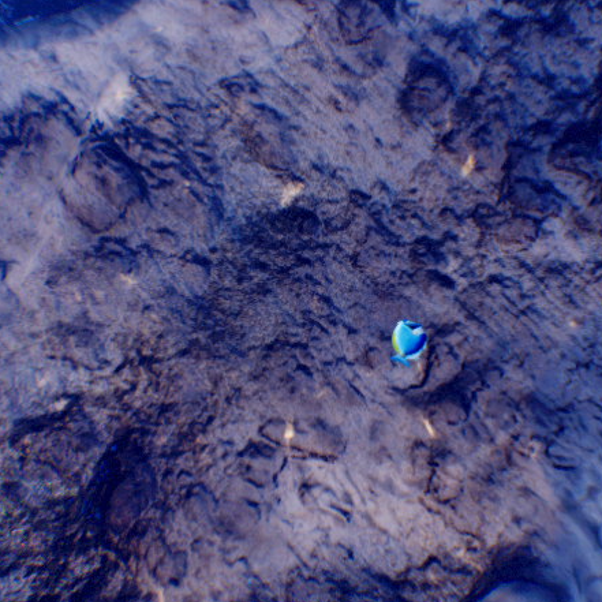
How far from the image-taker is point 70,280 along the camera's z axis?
3859 mm

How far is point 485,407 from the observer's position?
3873 millimetres

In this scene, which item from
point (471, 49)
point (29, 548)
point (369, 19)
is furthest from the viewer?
point (369, 19)

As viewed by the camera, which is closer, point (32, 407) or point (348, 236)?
point (32, 407)

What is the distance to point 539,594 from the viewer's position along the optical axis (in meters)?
3.74

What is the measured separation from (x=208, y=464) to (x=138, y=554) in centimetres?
76

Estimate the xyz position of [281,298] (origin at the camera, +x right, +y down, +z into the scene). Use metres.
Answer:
(-0.15, -0.03, 3.91)

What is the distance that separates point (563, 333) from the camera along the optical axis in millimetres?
3616

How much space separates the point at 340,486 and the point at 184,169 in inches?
115

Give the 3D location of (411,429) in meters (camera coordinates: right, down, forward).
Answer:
(0.98, 1.11, 3.80)

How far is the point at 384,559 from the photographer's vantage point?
3.37 meters

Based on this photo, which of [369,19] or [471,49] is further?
[369,19]

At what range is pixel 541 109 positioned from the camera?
11.2 ft

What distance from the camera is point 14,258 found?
3.91 meters

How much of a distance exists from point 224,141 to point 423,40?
6.19ft

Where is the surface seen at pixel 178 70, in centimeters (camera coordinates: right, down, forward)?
(-103, -197, 373)

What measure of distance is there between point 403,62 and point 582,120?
1.56 meters

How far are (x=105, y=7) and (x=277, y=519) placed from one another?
482cm

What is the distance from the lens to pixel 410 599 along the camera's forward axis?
3380 millimetres

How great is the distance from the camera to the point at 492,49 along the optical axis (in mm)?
3346

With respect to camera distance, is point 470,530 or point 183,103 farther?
point 183,103

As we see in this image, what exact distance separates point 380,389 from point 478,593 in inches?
71.5

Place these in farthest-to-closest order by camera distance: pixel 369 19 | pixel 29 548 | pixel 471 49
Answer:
pixel 369 19
pixel 471 49
pixel 29 548
